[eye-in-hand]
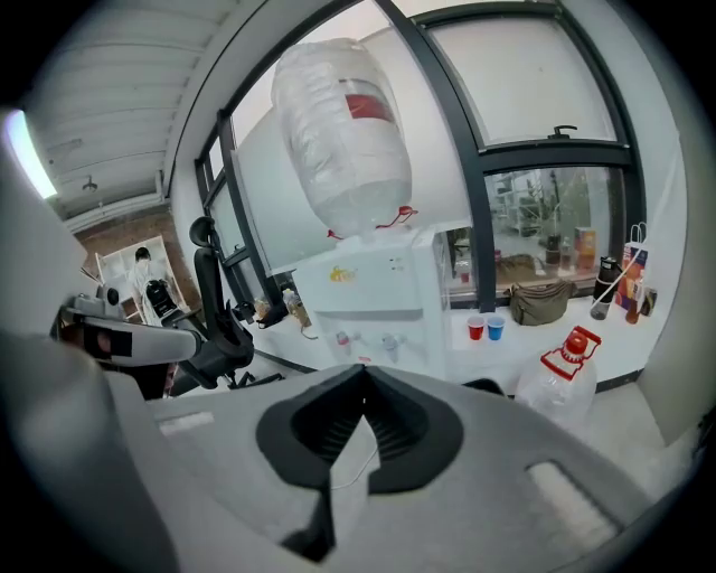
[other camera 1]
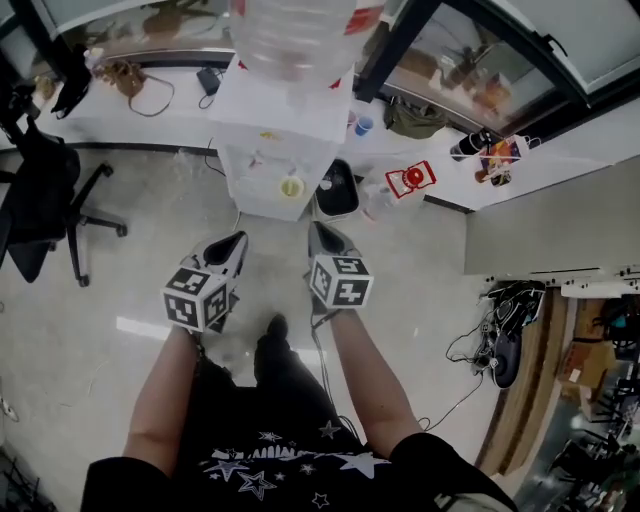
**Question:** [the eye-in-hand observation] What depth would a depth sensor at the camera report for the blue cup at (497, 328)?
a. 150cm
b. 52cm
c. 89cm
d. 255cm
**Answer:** b.

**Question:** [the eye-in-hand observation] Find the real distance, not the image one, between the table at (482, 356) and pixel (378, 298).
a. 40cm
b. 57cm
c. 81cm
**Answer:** b.

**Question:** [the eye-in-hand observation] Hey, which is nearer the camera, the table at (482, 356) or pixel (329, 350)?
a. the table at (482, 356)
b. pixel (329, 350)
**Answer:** b.

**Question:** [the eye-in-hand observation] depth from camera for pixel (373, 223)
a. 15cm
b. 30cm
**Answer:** b.

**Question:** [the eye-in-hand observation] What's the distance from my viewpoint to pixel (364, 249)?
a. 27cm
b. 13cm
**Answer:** a.

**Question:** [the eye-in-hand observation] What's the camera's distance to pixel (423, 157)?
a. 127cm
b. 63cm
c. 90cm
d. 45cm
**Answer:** b.

